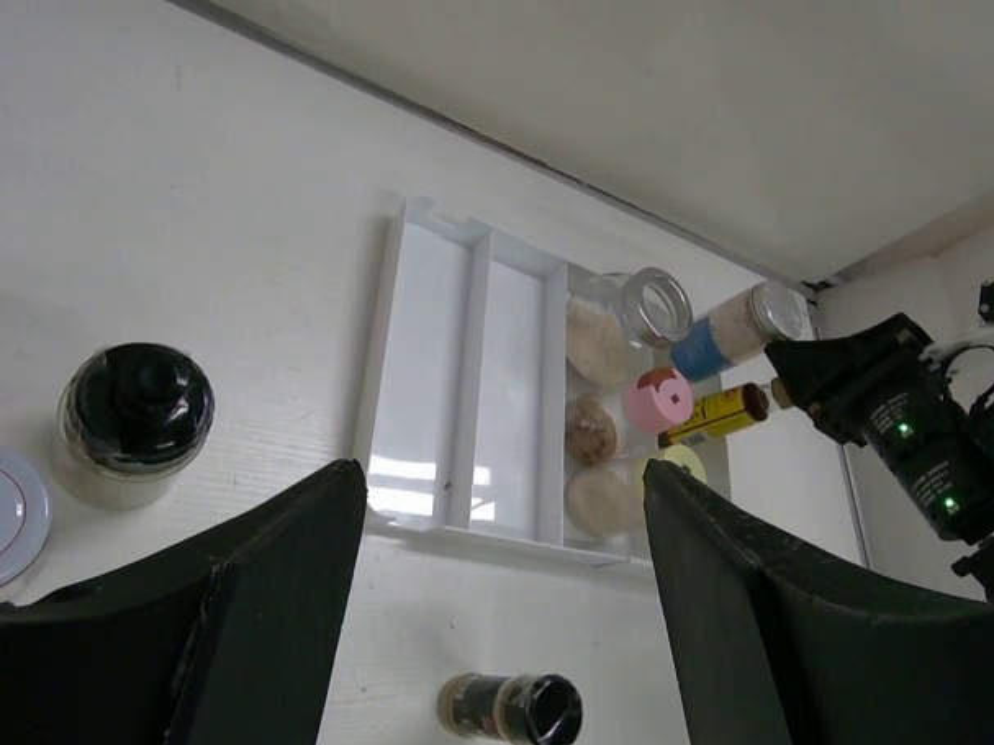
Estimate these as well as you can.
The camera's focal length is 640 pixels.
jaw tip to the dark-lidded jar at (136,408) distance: 20 cm
